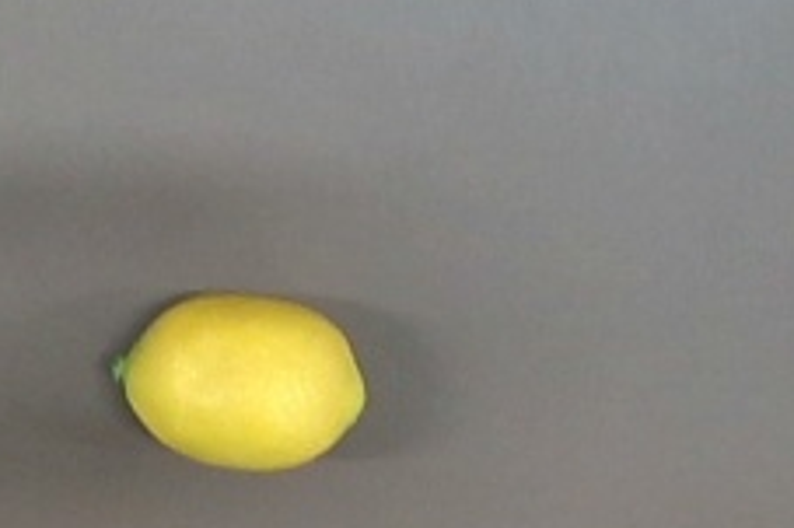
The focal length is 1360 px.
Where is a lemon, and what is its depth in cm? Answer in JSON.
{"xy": [239, 379], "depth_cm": 47.3}
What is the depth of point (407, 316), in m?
0.522
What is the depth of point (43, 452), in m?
0.543
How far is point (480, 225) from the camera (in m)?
0.512
